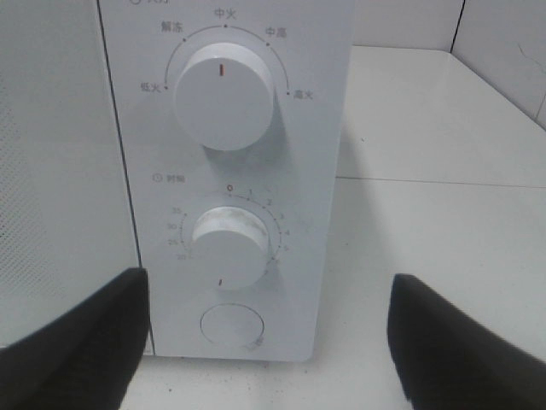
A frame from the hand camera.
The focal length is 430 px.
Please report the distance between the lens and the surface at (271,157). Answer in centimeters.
Roughly 18.1 cm.
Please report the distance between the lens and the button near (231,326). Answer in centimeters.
Roughly 23.4 cm.
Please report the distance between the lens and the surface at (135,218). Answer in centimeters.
Roughly 19.8 cm.
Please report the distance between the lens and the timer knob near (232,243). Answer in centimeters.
Roughly 18.5 cm.
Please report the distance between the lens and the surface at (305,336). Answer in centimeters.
Roughly 24.0 cm.
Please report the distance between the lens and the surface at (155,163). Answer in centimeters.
Roughly 18.4 cm.
